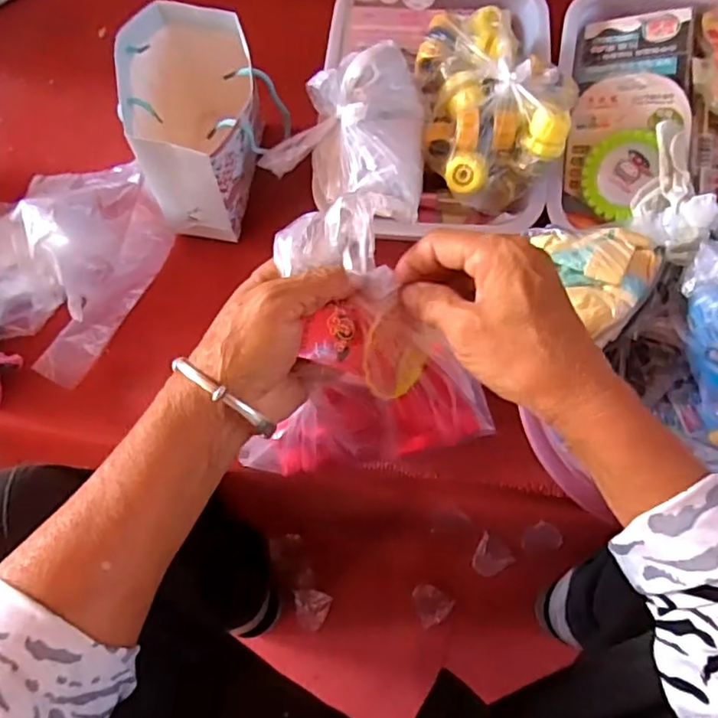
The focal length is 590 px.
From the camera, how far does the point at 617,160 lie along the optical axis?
0.514 m

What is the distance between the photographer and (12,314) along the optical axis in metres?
0.582

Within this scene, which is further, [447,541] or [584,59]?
[447,541]

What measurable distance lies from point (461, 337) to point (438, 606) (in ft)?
1.658

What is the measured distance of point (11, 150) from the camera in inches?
27.62

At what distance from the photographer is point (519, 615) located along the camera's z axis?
2.218 ft

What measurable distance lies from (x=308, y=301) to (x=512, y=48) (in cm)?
37.7

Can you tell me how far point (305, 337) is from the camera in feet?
0.998

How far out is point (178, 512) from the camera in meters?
0.290

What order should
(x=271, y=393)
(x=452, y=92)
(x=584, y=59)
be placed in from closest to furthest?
(x=271, y=393) < (x=452, y=92) < (x=584, y=59)

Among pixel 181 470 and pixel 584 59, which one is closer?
pixel 181 470

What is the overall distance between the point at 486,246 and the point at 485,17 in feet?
1.243

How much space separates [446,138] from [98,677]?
0.472 m

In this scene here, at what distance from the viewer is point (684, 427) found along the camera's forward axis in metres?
0.444

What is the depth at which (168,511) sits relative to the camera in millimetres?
285

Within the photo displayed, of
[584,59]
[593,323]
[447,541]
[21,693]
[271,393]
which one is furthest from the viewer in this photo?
[447,541]

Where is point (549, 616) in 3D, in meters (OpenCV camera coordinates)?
(0.207, 0.279, 0.637)

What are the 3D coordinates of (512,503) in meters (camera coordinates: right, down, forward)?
(0.182, 0.171, 0.696)

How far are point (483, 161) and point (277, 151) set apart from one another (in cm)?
17.9

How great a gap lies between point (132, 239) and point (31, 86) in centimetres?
30.2

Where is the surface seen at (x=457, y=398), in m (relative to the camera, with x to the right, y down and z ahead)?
(0.062, 0.025, 0.371)

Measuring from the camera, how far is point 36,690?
0.241 m
